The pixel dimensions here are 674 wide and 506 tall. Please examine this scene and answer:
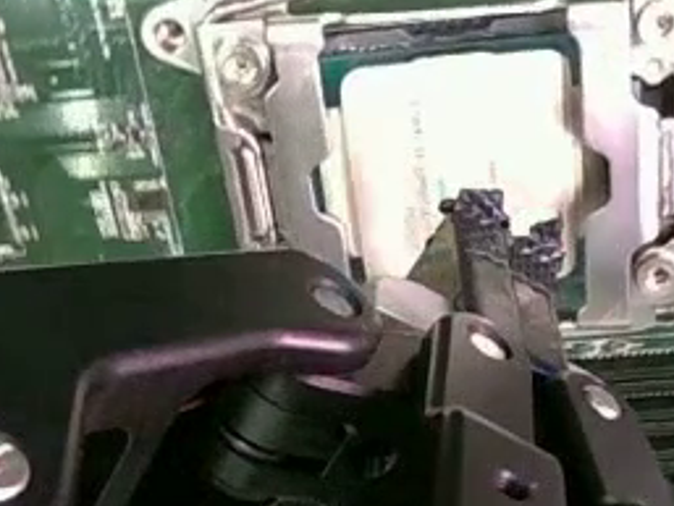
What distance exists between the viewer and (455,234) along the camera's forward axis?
152mm

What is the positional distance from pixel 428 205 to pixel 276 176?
0.027 m

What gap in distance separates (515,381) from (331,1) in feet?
0.279

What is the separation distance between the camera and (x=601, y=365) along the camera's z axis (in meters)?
0.204

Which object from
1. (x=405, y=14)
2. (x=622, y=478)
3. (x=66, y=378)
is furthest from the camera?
(x=405, y=14)

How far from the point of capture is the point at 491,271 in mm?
145

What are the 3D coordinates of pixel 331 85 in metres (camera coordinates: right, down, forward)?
(-0.001, -0.028, 0.177)

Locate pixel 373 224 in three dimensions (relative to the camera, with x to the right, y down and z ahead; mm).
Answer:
(7, -5, 187)

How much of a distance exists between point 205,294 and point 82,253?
0.106 m

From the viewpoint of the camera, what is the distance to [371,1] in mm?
175

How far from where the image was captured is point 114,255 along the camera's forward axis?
20.3cm

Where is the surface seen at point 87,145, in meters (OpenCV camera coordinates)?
(-0.045, -0.019, 0.193)

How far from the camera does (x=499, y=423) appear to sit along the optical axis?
0.103 meters

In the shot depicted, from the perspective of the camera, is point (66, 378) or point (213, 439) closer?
point (66, 378)

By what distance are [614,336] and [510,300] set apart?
0.228ft

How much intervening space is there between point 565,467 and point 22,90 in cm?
12.4

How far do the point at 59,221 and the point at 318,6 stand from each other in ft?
0.213

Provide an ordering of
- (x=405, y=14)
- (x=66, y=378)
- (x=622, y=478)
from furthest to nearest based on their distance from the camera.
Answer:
(x=405, y=14) > (x=622, y=478) > (x=66, y=378)

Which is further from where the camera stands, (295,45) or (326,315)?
(295,45)

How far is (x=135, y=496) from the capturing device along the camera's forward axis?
102 mm

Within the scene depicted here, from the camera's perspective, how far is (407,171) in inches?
7.13

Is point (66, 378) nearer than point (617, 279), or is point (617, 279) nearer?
point (66, 378)

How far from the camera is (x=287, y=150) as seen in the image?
183 mm
